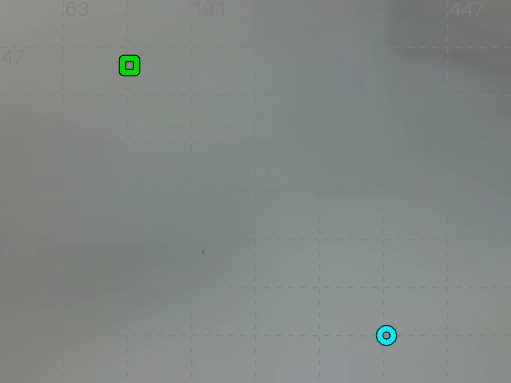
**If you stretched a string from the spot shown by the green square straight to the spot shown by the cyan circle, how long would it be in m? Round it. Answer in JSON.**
{"value_m": 0.16}

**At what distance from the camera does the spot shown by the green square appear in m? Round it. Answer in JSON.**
{"value_m": 0.41}

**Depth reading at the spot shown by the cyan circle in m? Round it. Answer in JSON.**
{"value_m": 0.35}

